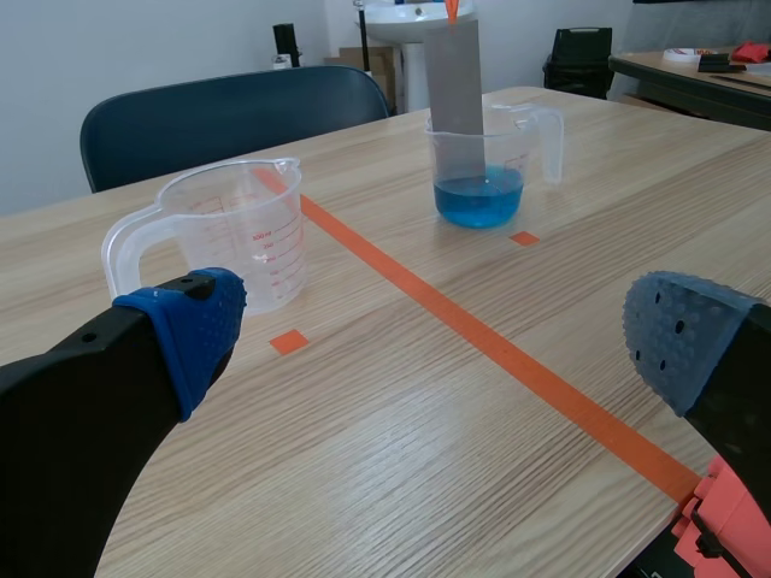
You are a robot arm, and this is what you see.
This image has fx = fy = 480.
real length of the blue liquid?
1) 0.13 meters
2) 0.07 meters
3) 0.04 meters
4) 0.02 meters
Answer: 2) 0.07 meters
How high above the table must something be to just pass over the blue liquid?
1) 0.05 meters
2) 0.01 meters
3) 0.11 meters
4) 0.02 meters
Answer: 1) 0.05 meters
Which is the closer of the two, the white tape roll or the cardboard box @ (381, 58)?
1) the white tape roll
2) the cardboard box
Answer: 1) the white tape roll
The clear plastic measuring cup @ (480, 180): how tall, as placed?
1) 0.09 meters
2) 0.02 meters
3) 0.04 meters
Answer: 1) 0.09 meters
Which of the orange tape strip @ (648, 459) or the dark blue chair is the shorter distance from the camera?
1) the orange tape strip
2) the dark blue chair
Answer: 1) the orange tape strip
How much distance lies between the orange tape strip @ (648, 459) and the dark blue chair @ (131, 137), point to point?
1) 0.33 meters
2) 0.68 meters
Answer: 2) 0.68 meters
